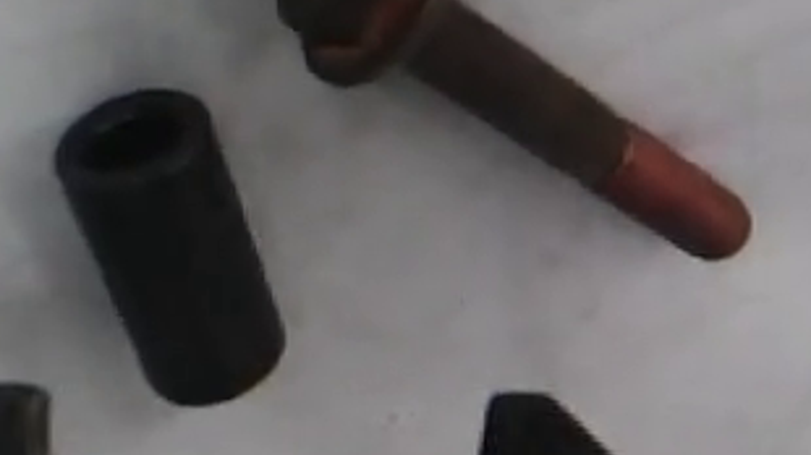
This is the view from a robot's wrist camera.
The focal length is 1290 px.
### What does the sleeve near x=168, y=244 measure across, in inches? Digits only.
0.7

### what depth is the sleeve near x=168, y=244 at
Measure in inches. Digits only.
5.5

